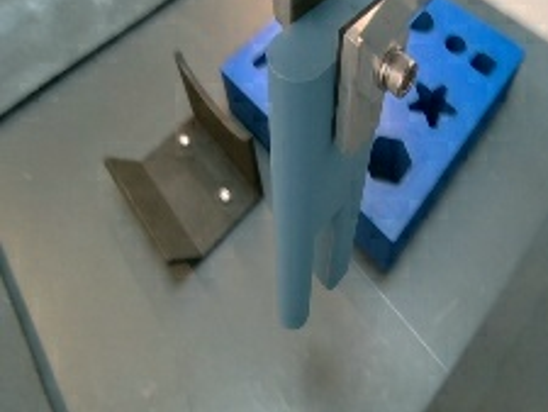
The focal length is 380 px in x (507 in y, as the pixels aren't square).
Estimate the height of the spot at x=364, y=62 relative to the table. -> about 9.8 inches
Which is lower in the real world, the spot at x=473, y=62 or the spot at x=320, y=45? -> the spot at x=473, y=62
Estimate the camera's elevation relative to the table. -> about 12.9 inches
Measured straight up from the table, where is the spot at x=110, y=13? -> about 0.8 inches
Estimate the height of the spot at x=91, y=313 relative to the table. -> about 0.0 inches
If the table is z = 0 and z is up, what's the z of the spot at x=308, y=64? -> about 9.6 inches
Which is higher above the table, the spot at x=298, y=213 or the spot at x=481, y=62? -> the spot at x=298, y=213
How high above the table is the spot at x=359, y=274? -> about 0.0 inches
